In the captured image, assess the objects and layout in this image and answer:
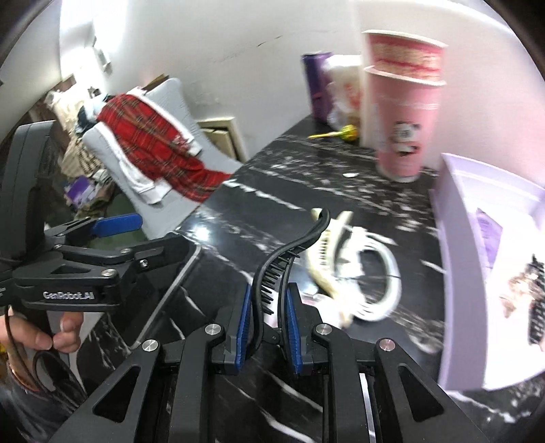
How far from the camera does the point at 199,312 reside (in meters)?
0.181

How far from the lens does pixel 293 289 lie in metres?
0.109

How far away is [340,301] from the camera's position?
144 mm

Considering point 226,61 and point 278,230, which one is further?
point 226,61

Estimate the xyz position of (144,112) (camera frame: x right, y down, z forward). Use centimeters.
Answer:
(-46.2, -44.5, 58.6)

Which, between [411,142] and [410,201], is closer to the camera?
[411,142]

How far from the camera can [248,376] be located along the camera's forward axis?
0.446 feet

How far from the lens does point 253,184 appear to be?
11.11 inches

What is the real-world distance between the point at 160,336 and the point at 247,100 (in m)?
0.755

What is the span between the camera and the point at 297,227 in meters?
0.217

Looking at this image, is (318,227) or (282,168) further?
(282,168)

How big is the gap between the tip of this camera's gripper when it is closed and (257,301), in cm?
2.5

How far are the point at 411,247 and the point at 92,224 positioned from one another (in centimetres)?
30.9

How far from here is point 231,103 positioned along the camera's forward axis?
703 millimetres

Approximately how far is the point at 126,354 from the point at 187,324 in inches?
3.62

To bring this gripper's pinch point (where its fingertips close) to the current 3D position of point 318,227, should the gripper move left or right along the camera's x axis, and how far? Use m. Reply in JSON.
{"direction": "right", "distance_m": 0.031}

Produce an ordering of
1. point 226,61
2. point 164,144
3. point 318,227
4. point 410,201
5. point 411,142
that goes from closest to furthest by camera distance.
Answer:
point 318,227
point 411,142
point 410,201
point 226,61
point 164,144

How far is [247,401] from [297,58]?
678 mm

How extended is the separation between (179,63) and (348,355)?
3.568 feet

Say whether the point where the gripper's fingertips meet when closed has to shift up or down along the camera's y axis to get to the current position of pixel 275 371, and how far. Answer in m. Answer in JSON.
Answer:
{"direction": "down", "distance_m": 0.069}

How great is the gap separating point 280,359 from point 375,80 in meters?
0.265

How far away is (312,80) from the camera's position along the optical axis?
0.298 m

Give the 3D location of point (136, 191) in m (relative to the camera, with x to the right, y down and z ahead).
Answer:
(-0.464, -0.144, 0.621)

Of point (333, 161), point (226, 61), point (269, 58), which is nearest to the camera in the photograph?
point (333, 161)

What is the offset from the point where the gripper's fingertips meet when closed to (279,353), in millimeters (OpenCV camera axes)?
(7, 57, 14)

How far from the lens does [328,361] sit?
0.062m

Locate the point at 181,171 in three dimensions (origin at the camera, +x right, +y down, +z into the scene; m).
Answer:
(-0.332, -0.235, 0.729)
